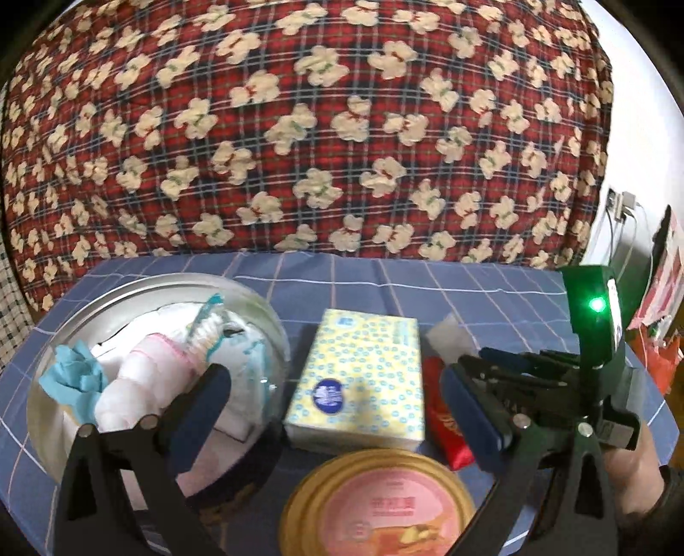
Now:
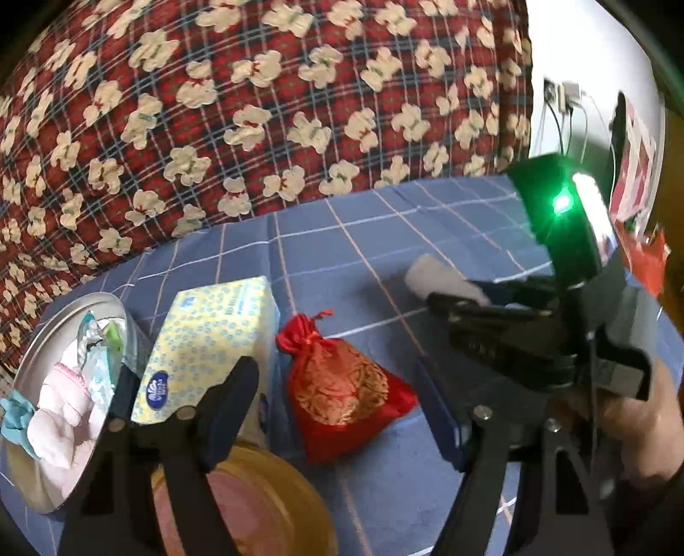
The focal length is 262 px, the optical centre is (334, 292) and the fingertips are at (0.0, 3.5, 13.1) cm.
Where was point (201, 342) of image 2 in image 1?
[376, 361]
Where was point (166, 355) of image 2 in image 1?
[334, 365]
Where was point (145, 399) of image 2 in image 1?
[312, 403]
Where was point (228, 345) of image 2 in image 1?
[404, 369]
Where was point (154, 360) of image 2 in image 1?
[317, 367]
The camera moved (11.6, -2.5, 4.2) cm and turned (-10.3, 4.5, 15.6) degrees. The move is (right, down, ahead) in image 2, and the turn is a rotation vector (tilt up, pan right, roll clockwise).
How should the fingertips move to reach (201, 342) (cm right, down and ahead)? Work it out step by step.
Match in image 1: (376, 361)
Lens distortion: too large to triangulate
Estimated depth: about 16.0 cm
Right of the camera: about -9.1 cm
Down from the camera: about 3.4 cm
From the fingertips = (right, down, depth) - fingertips = (-9.1, 3.4, 16.0) - (0.0, 3.5, 13.1) = (-9.1, -0.1, 2.9) cm
Is that point where the fingertips would close? no
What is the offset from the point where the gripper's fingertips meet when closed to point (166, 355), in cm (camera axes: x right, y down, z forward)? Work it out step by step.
Match in image 1: (334, 365)
Lens distortion: too large to triangulate
Estimated depth: about 15.6 cm
Right of the camera: about -12.1 cm
Down from the camera: about 4.5 cm
From the fingertips = (right, down, depth) - fingertips = (-12.1, 4.5, 15.6) - (0.0, 3.5, 13.1) = (-12.1, 1.0, 2.5) cm
Is that point where the fingertips would close? no
